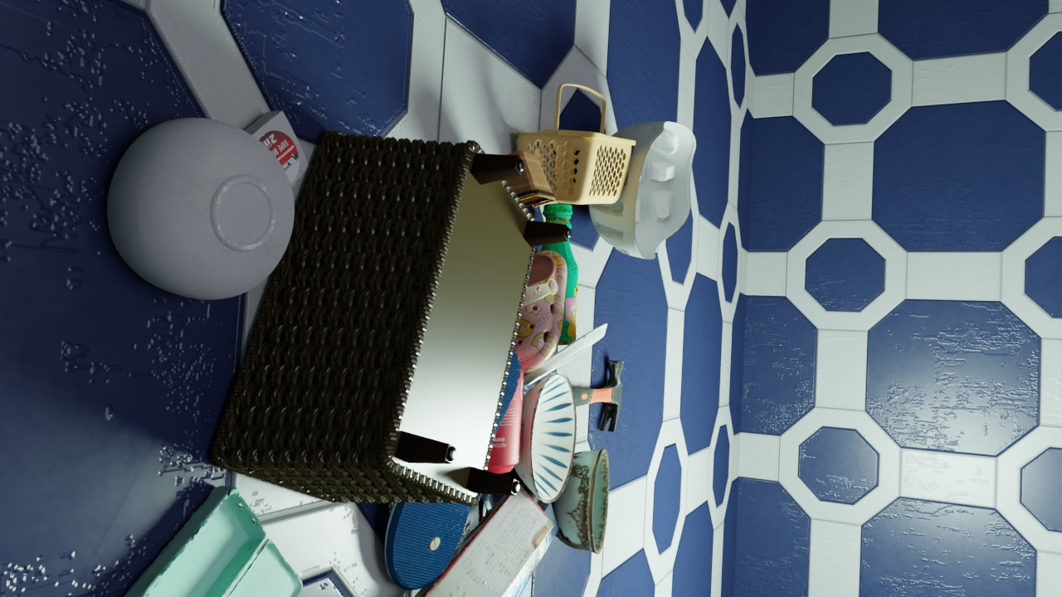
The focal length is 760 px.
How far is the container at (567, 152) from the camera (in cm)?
111.7
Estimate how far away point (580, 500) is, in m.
1.127
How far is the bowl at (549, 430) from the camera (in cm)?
105.1
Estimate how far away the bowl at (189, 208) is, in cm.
55.8
